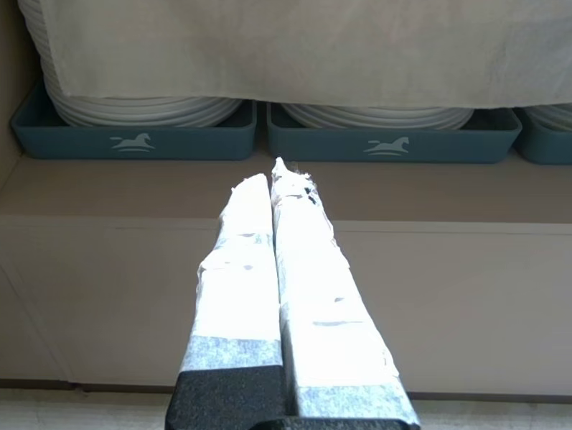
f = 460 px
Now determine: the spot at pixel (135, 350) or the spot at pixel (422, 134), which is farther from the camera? the spot at pixel (135, 350)
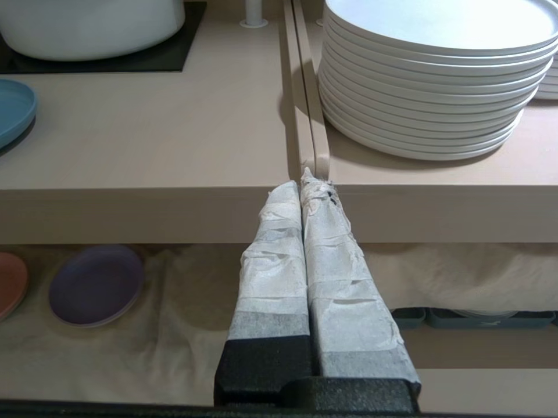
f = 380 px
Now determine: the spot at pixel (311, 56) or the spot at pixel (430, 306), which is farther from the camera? the spot at pixel (430, 306)
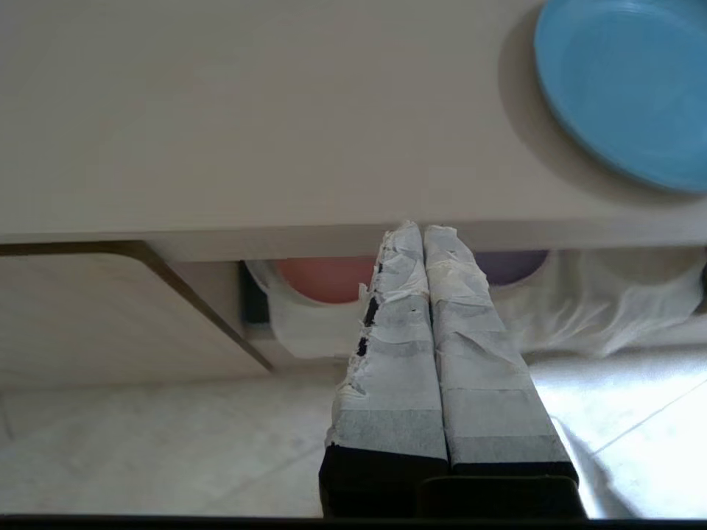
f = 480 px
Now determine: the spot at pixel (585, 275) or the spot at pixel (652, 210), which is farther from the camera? the spot at pixel (585, 275)
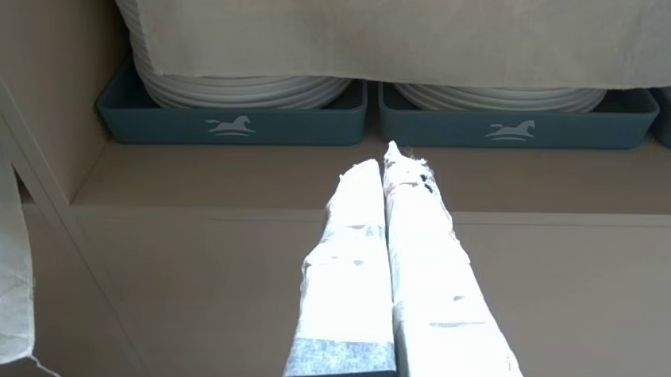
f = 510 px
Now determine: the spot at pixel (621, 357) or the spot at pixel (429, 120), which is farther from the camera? the spot at pixel (621, 357)
